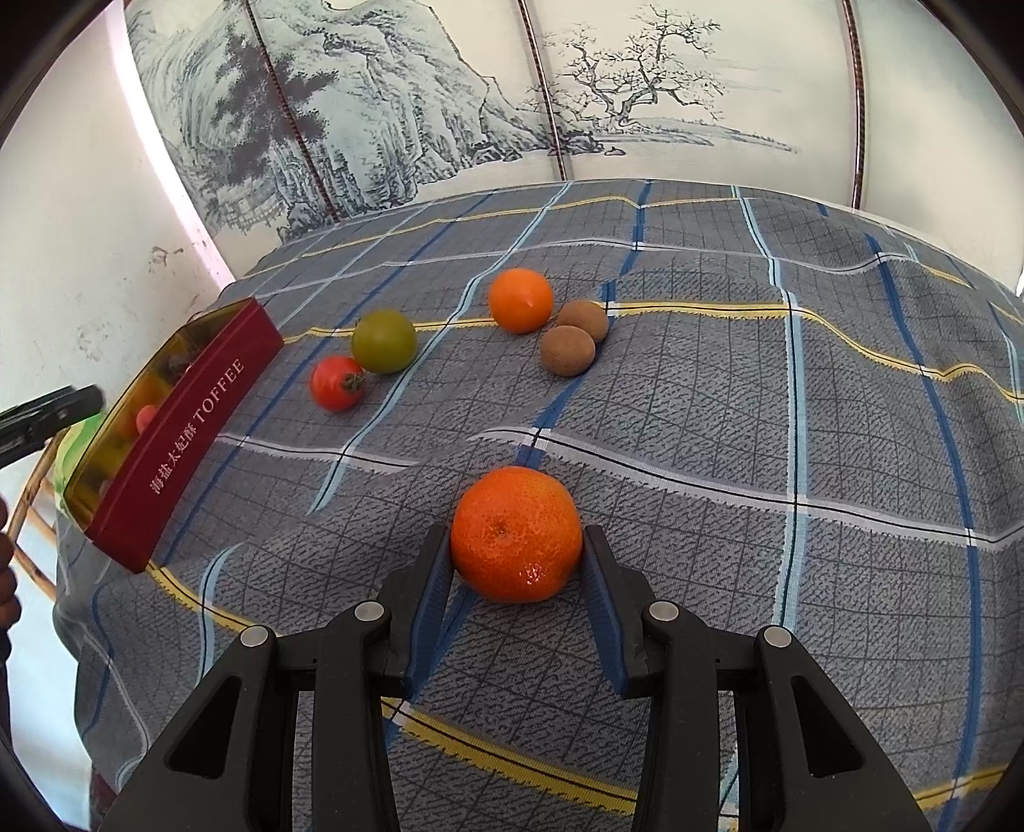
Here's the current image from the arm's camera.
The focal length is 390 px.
Query: Splitting the picture with one vertical line so the tangerine at (517,532) and the red tomato at (336,383) land on different sides, which side gets the red tomato at (336,383): right or left?
Result: Left.
Query: Which side of the tangerine at (517,532) is the red tomato at (336,383) on, left or right?
Result: Left.
